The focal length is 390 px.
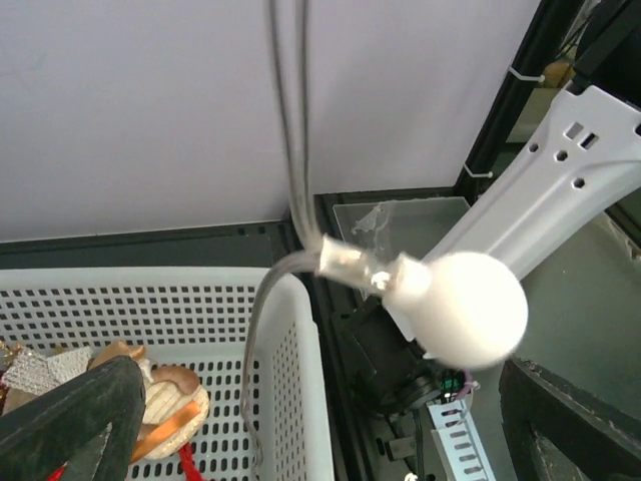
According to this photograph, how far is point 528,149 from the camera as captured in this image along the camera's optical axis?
0.799 feet

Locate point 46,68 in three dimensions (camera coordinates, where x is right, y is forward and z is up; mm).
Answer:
(-282, 398, 179)

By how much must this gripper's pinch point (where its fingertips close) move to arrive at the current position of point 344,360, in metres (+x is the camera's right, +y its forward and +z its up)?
(0.024, 0.340, -0.097)

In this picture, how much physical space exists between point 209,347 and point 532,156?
34.7cm

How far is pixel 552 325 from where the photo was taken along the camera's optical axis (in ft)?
1.674

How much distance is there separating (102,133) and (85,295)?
0.208 m

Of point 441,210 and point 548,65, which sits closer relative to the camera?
point 548,65

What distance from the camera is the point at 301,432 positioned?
306mm

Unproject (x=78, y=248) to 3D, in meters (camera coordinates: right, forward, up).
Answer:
(-0.327, 0.524, -0.007)

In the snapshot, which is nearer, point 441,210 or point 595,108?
point 595,108

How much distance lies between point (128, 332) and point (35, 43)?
0.298 metres

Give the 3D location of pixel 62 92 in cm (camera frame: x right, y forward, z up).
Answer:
(-27.9, 41.9, 16.2)

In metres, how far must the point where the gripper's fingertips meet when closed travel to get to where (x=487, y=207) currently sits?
0.204

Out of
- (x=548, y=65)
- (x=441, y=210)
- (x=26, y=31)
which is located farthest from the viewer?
(x=441, y=210)

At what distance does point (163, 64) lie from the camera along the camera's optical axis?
421 mm

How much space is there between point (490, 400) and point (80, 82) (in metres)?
0.487

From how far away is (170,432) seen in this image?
0.350 meters

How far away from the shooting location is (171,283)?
36.9 centimetres

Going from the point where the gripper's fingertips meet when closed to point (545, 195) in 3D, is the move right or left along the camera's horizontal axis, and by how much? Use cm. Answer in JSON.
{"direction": "right", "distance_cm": 13.1}

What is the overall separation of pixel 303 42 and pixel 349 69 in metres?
0.073

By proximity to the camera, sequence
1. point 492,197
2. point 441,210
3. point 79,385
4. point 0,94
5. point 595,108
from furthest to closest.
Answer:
point 441,210 → point 0,94 → point 492,197 → point 595,108 → point 79,385

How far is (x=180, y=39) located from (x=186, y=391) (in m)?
0.357

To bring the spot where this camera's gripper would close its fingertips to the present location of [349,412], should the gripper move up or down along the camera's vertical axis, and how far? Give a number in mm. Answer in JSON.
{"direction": "down", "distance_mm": 140}

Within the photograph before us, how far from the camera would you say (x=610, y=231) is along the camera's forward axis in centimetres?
64.9

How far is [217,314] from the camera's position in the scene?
0.397 m

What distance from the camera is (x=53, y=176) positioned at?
0.491 metres

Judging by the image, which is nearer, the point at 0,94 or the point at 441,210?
the point at 0,94
